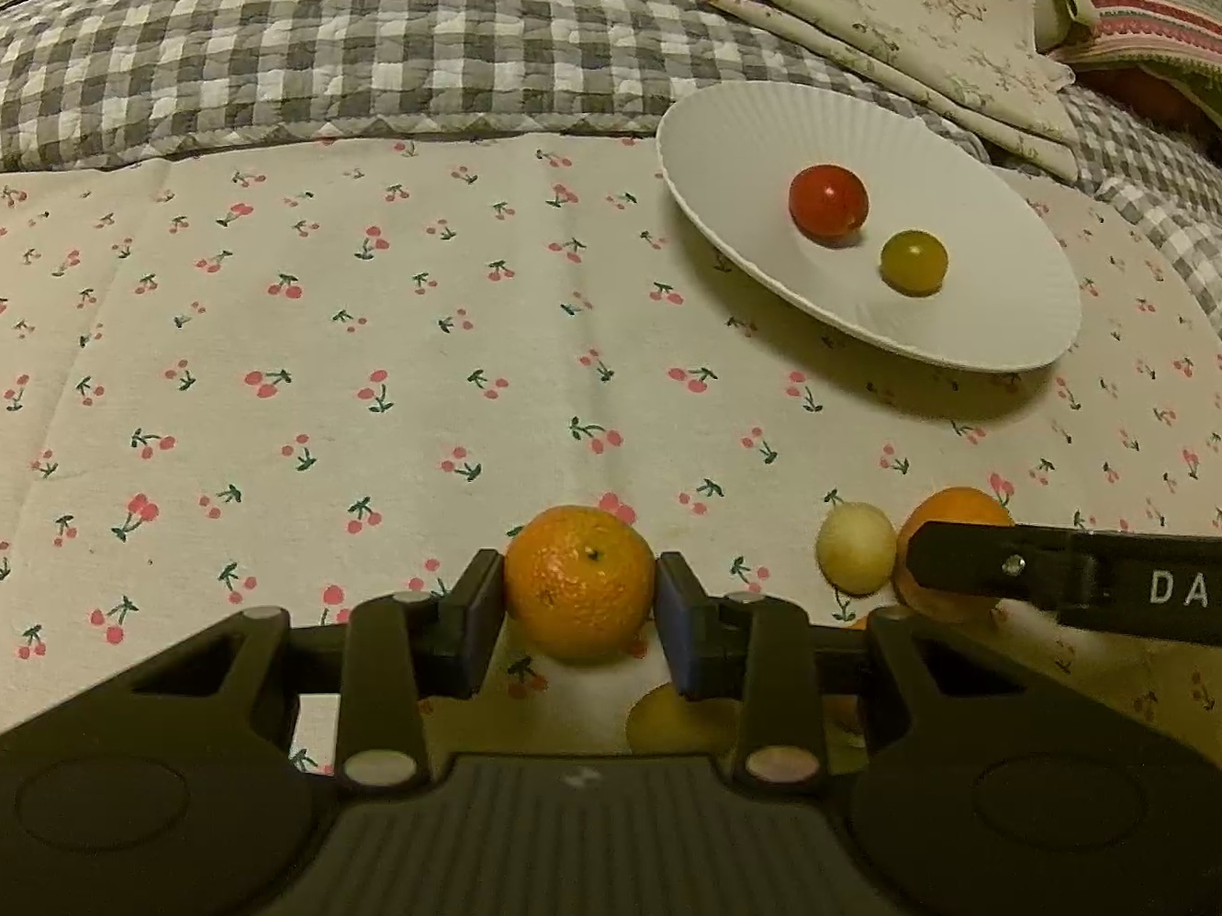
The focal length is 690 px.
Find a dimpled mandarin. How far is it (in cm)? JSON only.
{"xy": [580, 595], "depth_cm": 13.9}
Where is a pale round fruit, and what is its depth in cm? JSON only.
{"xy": [856, 550], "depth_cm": 18.6}
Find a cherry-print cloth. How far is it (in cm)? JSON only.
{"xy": [314, 359], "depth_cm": 22.6}
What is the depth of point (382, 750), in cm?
6.2
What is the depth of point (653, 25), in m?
0.34
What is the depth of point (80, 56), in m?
0.26
